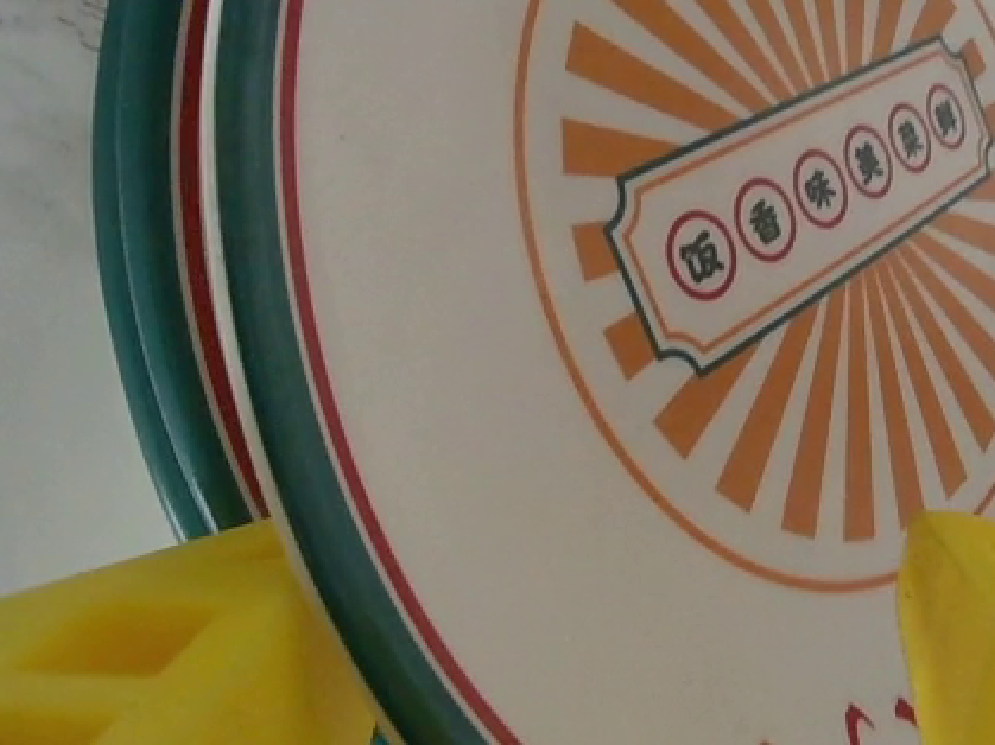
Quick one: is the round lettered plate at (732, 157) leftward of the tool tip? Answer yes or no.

No

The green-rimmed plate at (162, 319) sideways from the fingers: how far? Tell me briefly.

Roughly 4.4 cm left.

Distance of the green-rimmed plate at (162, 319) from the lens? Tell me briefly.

It's about 8.3 cm away.

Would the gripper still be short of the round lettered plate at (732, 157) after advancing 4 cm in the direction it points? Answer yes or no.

Yes

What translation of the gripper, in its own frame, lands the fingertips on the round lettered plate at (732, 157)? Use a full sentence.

Move the gripper 1.1 cm right, 2.1 cm up and 5.4 cm forward.

